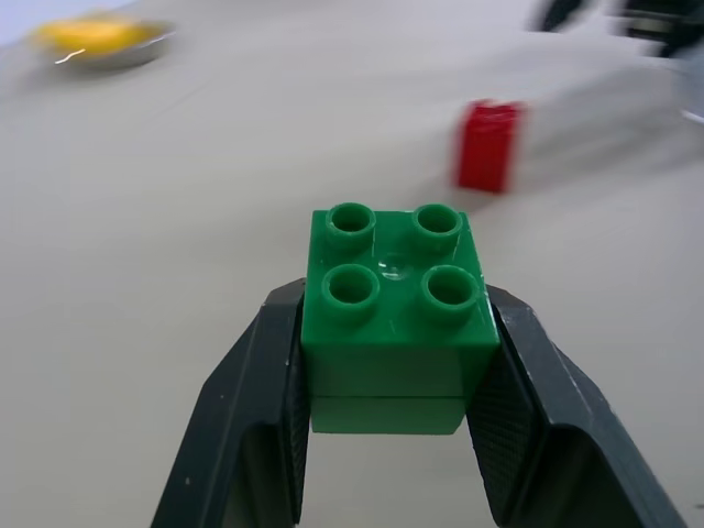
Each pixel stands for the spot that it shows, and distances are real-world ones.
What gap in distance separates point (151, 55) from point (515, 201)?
0.439m

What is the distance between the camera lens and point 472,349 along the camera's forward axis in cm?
6.9

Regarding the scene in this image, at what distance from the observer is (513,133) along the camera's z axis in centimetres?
22.8

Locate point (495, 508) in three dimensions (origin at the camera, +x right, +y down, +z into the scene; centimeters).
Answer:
(2.3, 4.0, 7.0)

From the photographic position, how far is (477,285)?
7.1cm

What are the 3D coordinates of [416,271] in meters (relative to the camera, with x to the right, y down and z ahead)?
(0.011, 0.001, 0.078)

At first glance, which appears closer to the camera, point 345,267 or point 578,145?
point 345,267

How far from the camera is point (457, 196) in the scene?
24.1 cm

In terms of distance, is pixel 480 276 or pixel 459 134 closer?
pixel 480 276

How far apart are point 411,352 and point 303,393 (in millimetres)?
20

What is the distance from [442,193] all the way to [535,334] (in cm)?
18.3

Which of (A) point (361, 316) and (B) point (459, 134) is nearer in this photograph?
(A) point (361, 316)

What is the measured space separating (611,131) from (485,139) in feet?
0.368

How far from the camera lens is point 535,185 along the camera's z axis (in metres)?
0.242

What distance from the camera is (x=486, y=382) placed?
75 mm

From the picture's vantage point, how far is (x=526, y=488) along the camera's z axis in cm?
6.4

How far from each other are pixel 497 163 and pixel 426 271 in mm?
181

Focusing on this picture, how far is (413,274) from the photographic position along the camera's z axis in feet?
0.253

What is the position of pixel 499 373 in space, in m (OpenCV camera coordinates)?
(0.024, 0.017, 0.069)

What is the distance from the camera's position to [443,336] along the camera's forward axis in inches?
2.72
